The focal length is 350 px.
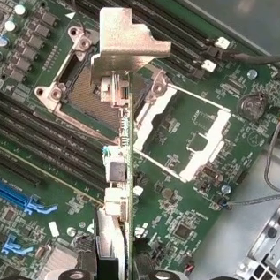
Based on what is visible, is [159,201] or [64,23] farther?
[159,201]

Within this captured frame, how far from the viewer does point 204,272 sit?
34.4cm

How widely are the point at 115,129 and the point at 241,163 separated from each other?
116 mm

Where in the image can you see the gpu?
[122, 189]

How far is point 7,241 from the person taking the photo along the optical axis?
0.281 m

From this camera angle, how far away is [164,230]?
0.314 m

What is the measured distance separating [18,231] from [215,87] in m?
0.211

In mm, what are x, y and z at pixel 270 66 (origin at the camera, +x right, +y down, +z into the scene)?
(109, -62, 312)

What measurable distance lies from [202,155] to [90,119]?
0.314ft

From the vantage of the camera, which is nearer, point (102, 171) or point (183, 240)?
point (102, 171)

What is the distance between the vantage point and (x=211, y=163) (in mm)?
313

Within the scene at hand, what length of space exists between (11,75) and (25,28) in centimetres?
4.0

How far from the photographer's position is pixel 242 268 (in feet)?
1.139

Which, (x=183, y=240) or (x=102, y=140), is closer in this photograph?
(x=102, y=140)

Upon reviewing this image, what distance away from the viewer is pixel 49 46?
0.279 metres

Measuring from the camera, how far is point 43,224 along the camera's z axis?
0.969ft

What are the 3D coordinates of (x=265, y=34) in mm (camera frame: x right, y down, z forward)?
(92, -78, 273)

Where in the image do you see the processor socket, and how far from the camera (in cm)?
(77, 79), 28.3 cm

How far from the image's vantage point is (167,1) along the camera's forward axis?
11.39 inches

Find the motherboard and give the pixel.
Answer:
(6, 65)
